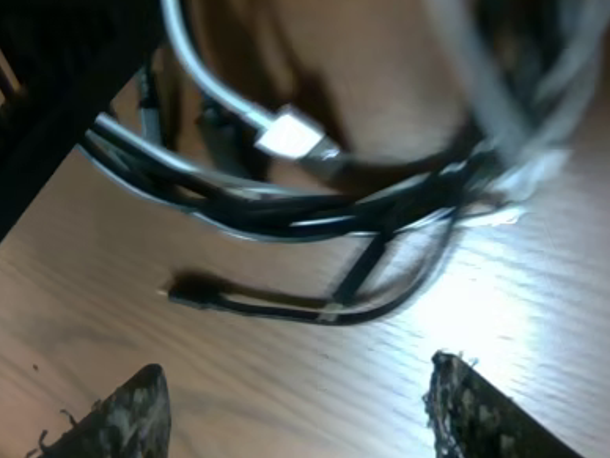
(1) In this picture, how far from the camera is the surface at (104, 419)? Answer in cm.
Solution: I'd say 7.2cm.
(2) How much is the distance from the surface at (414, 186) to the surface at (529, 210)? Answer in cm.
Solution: They're about 3.2cm apart.
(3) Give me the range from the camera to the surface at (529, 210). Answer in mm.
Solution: Somewhere near 140mm.
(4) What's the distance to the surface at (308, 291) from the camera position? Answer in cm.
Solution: The surface at (308, 291) sits about 18.5cm away.
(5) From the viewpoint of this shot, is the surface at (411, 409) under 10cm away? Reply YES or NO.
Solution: NO
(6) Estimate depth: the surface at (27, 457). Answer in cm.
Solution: 35.4cm.
